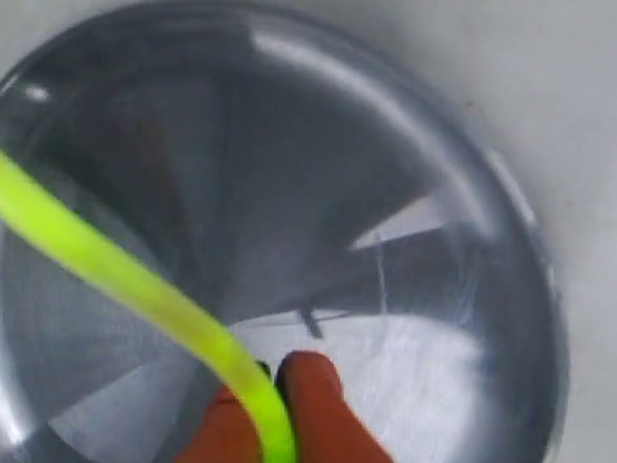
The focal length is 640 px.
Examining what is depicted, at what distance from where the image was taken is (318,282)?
0.781 ft

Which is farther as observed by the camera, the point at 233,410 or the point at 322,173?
the point at 322,173

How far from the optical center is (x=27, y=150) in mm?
258

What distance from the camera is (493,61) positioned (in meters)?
0.21

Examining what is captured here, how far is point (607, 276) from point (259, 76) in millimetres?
135

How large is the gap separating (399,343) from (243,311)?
61 millimetres

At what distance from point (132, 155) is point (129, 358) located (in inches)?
3.42

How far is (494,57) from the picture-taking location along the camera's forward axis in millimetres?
212

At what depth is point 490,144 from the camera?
0.703ft

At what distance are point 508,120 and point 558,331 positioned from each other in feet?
0.23

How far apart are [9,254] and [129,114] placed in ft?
0.29

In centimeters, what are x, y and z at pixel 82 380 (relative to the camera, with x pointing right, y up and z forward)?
(-10.0, -6.6, 27.8)

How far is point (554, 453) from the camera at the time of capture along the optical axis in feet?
0.72

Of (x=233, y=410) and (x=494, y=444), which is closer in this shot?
(x=233, y=410)

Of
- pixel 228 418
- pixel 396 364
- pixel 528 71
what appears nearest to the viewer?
pixel 228 418

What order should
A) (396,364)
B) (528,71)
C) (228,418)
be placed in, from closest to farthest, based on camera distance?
(228,418) < (528,71) < (396,364)

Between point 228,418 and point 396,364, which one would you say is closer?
point 228,418

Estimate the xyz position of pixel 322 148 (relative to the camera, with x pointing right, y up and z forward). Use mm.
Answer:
(5, 30, 228)

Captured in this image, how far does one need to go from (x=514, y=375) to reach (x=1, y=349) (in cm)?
21.8

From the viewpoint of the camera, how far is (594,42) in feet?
0.67

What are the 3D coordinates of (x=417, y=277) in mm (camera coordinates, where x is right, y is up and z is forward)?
(38, -16, 226)

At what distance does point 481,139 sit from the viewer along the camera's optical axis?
212 mm

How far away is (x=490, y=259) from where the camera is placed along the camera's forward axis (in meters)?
0.22
